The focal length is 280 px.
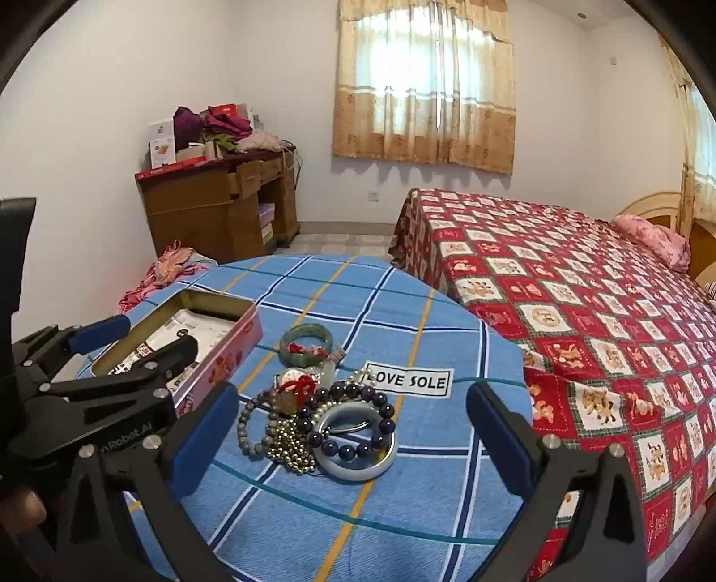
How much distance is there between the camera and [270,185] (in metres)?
1.792

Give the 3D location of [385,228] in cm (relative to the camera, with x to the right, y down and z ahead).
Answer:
(31.6, -66.8, 231.5)

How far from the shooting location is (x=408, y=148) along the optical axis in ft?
5.996

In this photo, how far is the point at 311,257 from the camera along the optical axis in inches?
20.34

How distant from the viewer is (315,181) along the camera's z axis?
213.0cm

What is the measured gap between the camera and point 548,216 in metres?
1.058

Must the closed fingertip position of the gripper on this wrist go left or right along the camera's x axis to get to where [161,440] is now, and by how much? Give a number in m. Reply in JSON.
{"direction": "left", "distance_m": 0.058}

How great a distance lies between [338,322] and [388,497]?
230 millimetres

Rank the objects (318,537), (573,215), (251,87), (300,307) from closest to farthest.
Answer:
(318,537) < (300,307) < (573,215) < (251,87)

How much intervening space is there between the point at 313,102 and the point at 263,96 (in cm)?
43.4

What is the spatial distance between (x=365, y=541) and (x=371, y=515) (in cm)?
2.2

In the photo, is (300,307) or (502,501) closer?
(502,501)

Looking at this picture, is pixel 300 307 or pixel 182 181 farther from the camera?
pixel 182 181

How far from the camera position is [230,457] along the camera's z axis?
19.9 centimetres

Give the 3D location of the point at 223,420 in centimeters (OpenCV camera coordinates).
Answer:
(-4.7, 4.3, 8.8)

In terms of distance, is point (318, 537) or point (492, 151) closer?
point (318, 537)

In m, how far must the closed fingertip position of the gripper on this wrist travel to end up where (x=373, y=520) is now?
0.120

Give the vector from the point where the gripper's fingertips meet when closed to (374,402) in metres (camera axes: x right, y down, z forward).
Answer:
(0.021, 0.047, 0.099)

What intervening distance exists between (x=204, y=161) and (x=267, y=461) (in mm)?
1266

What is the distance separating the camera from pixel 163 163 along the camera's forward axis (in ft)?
3.351

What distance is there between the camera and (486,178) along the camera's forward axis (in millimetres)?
1935

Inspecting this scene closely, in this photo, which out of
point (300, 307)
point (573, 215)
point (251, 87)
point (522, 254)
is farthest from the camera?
point (251, 87)

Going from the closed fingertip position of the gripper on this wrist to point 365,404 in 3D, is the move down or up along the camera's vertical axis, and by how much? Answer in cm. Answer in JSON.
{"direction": "down", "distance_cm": 5.1}

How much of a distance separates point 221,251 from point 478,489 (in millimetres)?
1399

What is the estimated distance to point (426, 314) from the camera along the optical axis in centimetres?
35.0

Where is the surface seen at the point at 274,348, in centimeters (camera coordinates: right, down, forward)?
(-9.1, 5.2, 32.5)

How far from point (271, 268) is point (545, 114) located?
2.577m
